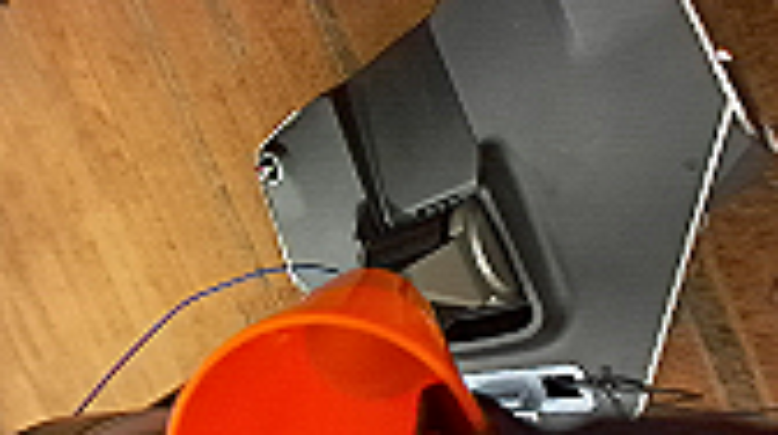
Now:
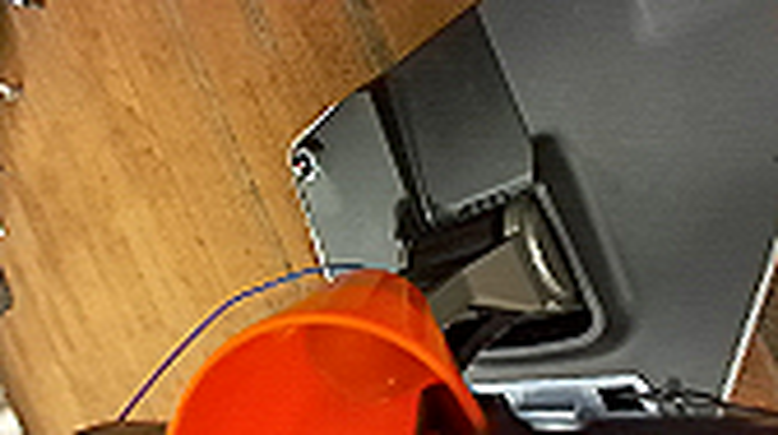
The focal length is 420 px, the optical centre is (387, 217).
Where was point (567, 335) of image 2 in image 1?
[507, 330]
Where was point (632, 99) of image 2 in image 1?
[564, 109]
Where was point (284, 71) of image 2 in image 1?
[252, 76]
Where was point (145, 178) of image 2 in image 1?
[114, 181]
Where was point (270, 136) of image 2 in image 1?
[240, 141]
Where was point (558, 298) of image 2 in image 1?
[498, 293]
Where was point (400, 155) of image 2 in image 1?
[358, 157]
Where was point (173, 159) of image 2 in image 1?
[143, 163]
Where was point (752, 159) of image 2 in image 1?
[667, 165]
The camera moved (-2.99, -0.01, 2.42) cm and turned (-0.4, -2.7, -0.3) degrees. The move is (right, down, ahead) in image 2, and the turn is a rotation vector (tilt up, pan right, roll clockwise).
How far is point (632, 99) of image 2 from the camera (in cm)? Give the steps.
In image 1: (564, 109)
Lens distortion: small
Without the rotation = (564, 109) rotated by (0.4, 2.7, 0.3) degrees = (589, 105)
Shift in x = 589 - 632 = -43 px
Pixels from centre = 589 - 387 = 202 px
Depth = (focal length * move right - pixels from centre * move ahead) / shift = (420 * (-2.99) - 202 * 2.42) / (-43) = (-1255.8 - 488.84) / (-43) = -1744.64 / (-43) = 40.6 cm
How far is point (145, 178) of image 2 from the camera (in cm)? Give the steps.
In image 1: (114, 181)
Lens distortion: small
Without the rotation = (114, 181) rotated by (0.4, 2.7, 0.3) degrees = (141, 178)
Shift in x = 141 - 145 = -4 px, too small to triangulate
Estimated depth ≈ 165.8 cm
